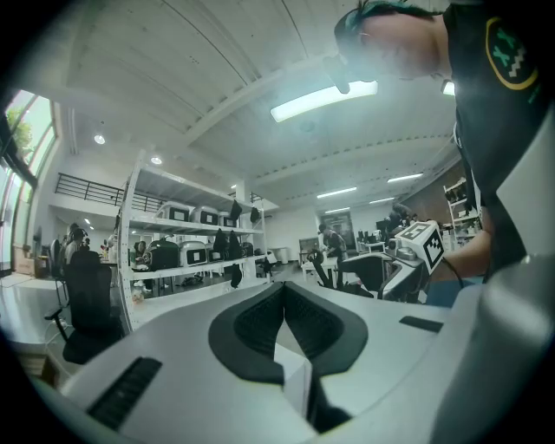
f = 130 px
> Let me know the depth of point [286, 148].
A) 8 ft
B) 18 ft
A
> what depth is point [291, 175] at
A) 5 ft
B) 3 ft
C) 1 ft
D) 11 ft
D
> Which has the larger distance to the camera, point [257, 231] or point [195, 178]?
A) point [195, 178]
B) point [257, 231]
A
